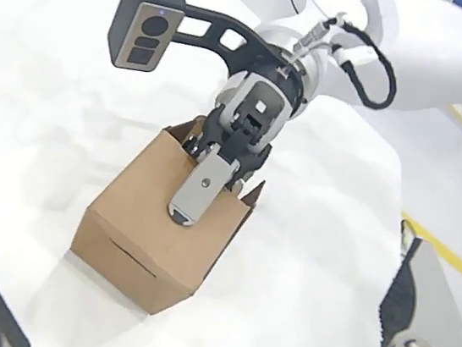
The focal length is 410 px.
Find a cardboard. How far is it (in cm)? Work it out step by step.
Location: (127, 236)
Edges: (122, 171), (217, 258)
Size in the image = √((217 - 122)² + (258 - 171)²) = 129 px
True size ≈ 8.4 cm
Depth = focal length × true size / size in the image = 410 × 8.4 / 129 = 26.7 cm
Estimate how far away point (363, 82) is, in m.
0.300
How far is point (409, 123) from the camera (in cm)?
241.4
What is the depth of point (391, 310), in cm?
10.7
